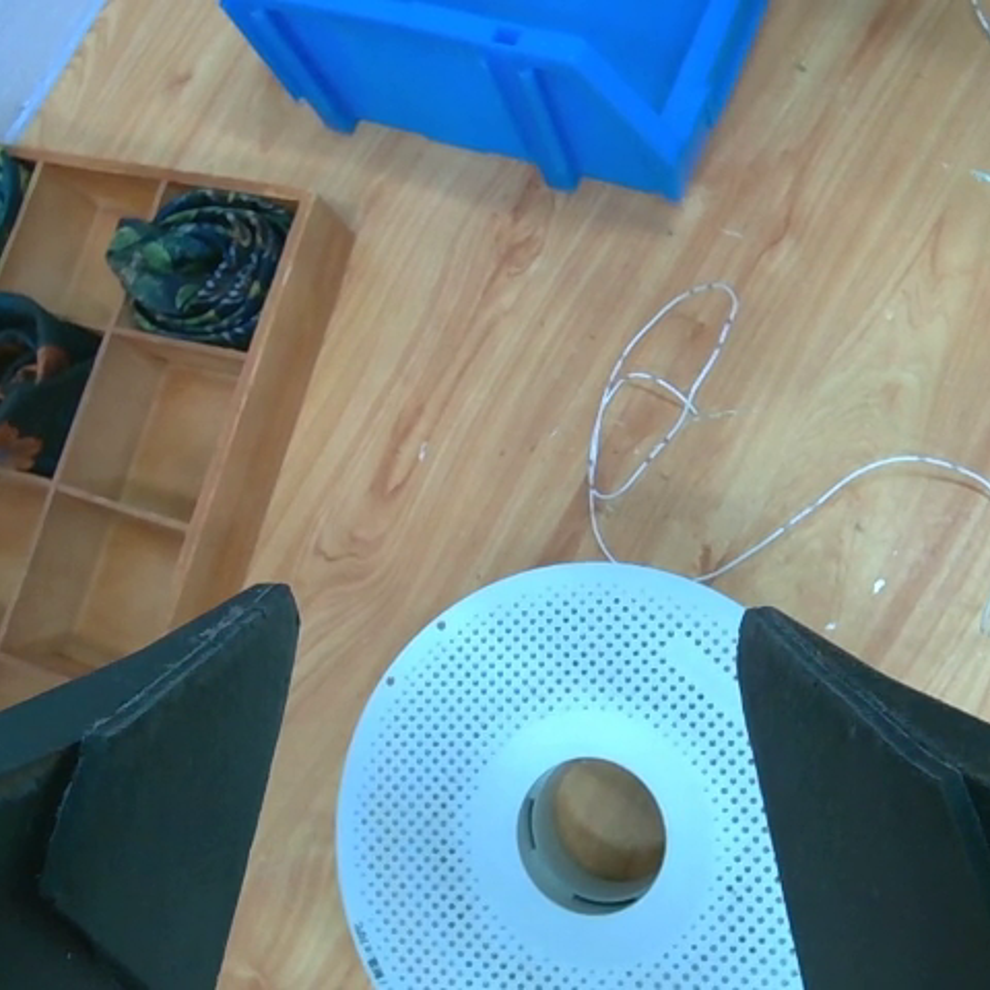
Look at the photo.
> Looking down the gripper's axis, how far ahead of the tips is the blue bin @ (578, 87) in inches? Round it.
11 in
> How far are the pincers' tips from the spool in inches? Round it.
8 in
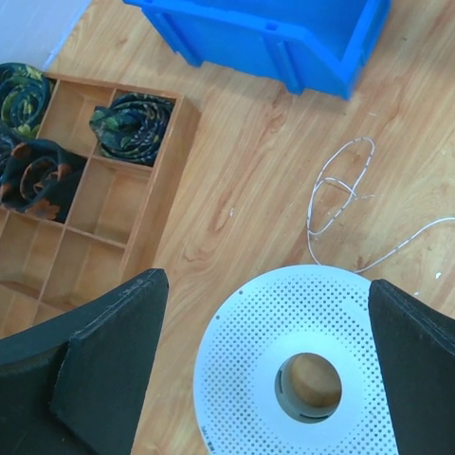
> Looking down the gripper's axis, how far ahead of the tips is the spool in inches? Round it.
3 in
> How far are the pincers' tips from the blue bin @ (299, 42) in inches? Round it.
11 in
